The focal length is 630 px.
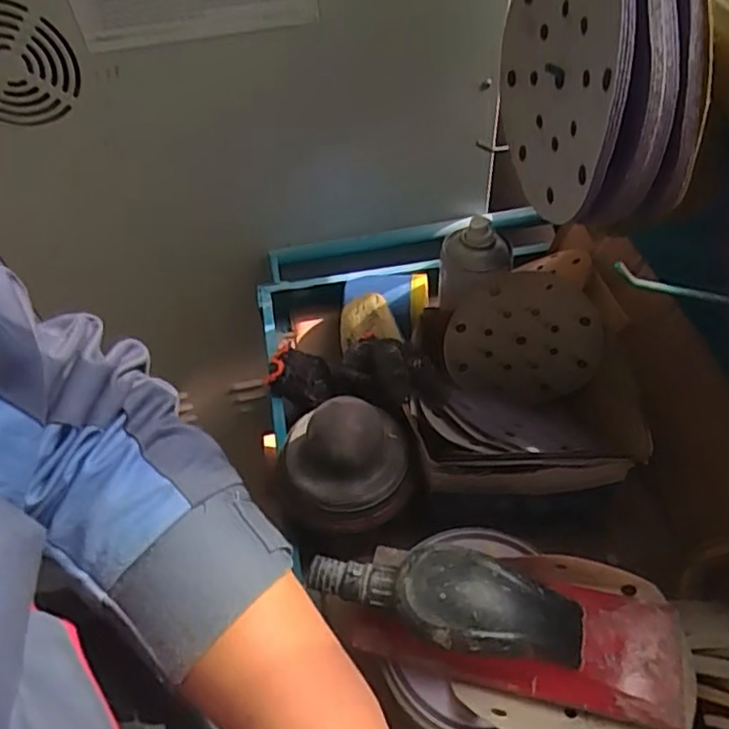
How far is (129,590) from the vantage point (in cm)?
28.1

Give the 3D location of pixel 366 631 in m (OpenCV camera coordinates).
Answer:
(0.001, 0.167, 0.406)

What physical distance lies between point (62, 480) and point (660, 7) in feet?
1.04

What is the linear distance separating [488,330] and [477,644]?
0.914 feet

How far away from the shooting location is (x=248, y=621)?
270 mm

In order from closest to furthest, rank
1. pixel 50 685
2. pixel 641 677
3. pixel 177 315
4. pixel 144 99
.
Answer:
pixel 50 685
pixel 641 677
pixel 144 99
pixel 177 315

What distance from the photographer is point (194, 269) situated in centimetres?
89.4

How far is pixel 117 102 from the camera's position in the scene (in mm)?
631

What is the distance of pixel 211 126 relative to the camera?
0.69 meters

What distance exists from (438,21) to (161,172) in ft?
1.26

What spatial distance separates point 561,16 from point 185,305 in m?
0.73

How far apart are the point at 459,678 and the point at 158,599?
0.21m

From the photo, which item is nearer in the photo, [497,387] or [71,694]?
[71,694]

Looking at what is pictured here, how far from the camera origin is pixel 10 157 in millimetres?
626

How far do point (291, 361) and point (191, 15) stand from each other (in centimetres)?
32.5

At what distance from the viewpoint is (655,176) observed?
0.28 metres

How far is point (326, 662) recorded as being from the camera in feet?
0.90

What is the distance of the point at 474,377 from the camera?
1.953 ft

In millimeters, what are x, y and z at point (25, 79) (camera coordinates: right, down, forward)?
(-316, -266, 569)

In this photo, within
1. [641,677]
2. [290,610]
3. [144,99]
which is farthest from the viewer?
[144,99]

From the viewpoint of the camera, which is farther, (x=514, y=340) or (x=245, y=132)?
(x=245, y=132)

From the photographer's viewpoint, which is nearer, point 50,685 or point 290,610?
point 50,685

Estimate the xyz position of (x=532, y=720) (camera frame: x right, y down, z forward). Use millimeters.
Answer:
(97, 205, 375)
